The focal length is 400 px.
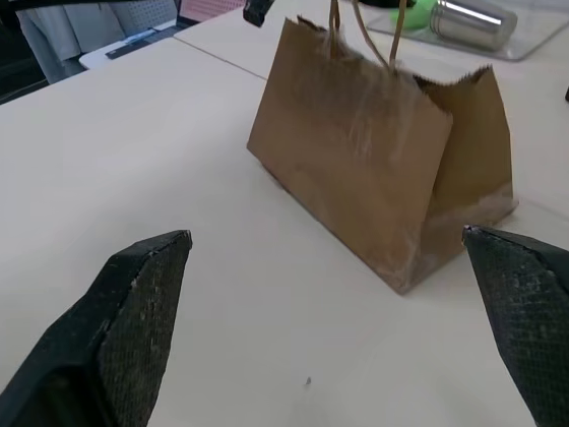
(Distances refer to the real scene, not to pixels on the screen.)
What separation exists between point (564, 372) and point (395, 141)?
19.3 cm

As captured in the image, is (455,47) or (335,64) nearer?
(335,64)

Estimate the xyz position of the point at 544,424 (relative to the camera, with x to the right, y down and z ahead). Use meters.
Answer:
(0.046, 0.037, 0.071)

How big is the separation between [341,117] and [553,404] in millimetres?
236

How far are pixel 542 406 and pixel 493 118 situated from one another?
198mm

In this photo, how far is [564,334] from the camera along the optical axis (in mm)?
66

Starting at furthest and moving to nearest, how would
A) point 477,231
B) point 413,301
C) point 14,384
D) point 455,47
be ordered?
1. point 455,47
2. point 413,301
3. point 477,231
4. point 14,384

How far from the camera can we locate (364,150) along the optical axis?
0.27 metres

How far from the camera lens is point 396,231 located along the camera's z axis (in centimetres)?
25.6

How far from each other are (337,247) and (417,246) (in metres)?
0.07

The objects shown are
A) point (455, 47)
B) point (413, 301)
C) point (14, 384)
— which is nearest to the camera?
point (14, 384)

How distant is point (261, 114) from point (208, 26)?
429 mm

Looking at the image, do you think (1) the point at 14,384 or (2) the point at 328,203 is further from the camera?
(2) the point at 328,203

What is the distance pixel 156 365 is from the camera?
0.257 feet

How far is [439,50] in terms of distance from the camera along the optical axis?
519 millimetres

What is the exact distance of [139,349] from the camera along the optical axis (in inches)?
2.75

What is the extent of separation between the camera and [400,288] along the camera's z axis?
0.26m

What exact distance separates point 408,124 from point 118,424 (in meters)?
0.21

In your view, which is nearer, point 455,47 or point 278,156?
point 278,156

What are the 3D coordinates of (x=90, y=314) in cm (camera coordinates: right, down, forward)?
(-3.0, 1.6, 6.3)

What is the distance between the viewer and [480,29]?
48.8 centimetres

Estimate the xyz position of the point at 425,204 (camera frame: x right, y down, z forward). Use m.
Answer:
(0.083, -0.005, 0.234)

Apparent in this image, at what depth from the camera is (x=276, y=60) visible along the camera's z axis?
336 millimetres
